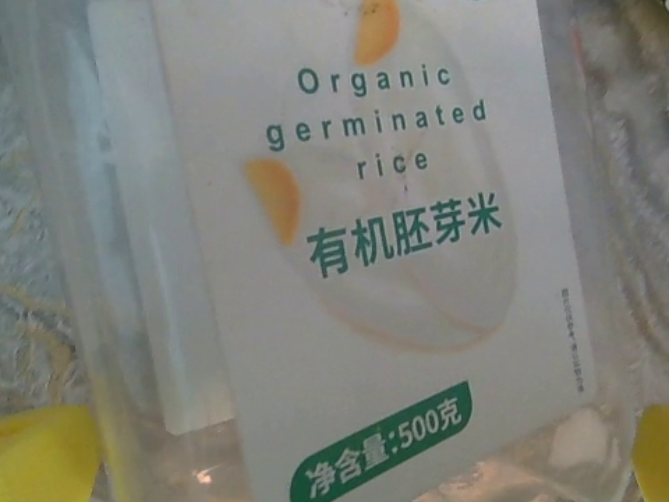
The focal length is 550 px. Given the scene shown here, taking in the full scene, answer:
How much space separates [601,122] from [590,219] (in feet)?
0.083

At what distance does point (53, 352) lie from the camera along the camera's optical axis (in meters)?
0.131

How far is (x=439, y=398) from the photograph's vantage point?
8.4 cm

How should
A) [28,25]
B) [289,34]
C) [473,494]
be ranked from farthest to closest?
[473,494] > [28,25] > [289,34]

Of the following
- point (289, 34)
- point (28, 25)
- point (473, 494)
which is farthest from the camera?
point (473, 494)

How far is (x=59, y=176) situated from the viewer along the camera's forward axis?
127mm

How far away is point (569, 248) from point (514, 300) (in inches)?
0.48

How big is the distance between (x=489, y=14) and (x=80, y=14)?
94 mm

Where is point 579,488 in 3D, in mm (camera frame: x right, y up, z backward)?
(66, -64, -147)

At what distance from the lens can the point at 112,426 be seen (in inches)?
5.27

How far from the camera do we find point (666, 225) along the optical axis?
142 mm

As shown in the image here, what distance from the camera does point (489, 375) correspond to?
85 mm

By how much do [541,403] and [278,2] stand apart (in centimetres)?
7.3

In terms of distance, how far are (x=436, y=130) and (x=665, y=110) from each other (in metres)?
0.093

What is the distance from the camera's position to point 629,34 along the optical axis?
5.33 inches

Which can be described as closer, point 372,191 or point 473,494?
point 372,191

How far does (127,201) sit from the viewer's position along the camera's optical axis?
0.125 meters

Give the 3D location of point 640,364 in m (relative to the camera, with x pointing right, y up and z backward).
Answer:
(0.083, -0.031, -0.145)

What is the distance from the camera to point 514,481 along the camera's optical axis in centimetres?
14.5

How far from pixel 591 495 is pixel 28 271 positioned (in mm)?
155

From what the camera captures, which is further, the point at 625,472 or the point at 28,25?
the point at 625,472

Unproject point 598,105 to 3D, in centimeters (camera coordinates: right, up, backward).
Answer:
(6.8, 3.8, -13.7)

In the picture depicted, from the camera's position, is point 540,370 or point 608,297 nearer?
point 540,370
